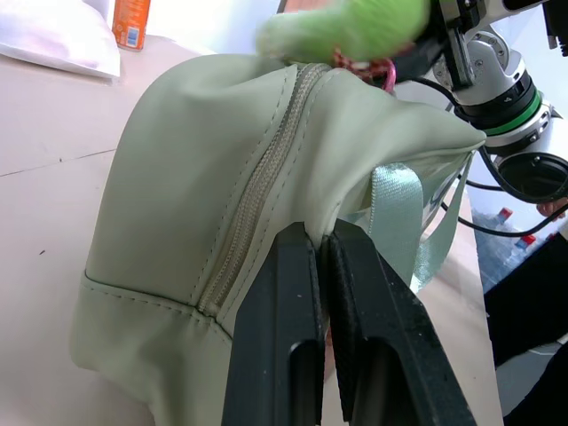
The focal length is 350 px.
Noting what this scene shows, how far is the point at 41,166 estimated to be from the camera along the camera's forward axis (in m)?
0.283

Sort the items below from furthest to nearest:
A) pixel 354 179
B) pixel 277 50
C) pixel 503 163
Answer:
pixel 503 163, pixel 277 50, pixel 354 179

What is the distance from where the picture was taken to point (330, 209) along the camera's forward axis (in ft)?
0.300

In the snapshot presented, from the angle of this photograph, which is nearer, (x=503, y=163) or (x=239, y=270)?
(x=239, y=270)

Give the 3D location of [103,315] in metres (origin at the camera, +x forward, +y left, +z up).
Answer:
(0.125, 0.065, -0.037)

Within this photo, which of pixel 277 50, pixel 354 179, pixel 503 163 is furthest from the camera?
pixel 503 163

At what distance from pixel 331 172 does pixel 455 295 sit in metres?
0.339

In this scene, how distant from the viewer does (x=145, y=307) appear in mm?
123

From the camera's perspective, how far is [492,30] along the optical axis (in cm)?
26.1

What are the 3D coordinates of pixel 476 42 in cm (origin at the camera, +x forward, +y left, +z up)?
(26.7, -14.9, 13.4)

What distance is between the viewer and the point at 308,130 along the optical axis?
0.109m

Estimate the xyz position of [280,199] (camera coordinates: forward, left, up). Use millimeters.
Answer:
(109, 1, 5)

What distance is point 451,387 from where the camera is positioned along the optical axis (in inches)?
2.12

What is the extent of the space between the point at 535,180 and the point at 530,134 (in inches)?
1.87

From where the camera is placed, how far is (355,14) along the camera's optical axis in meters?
0.129

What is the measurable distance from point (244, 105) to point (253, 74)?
22 mm

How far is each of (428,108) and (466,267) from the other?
386 millimetres

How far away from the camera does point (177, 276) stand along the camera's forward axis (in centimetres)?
12.1

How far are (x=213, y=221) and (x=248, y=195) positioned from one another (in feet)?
0.050

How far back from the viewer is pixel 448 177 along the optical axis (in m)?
0.152

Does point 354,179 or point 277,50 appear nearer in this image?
point 354,179

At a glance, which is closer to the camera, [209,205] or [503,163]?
[209,205]
